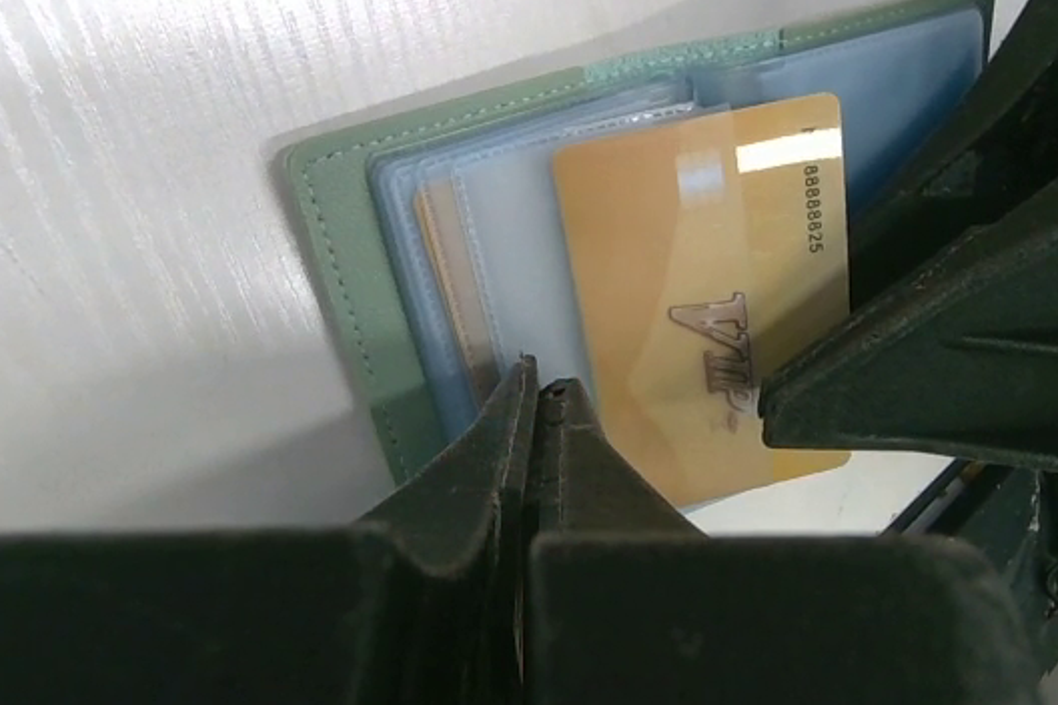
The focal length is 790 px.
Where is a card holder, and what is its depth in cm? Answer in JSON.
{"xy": [337, 219], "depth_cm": 13.4}
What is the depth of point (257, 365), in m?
0.13
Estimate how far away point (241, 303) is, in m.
0.13
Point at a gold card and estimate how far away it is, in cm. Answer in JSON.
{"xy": [704, 223], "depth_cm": 15.0}
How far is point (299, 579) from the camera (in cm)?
3.2
